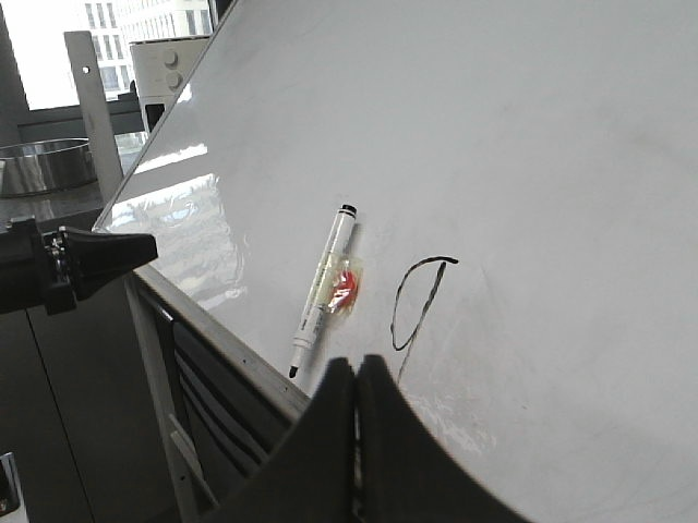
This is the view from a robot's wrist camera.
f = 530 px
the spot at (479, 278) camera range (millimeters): 329
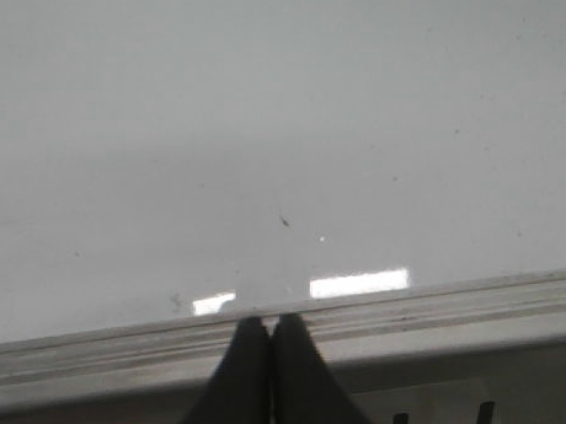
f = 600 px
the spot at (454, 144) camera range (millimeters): 182
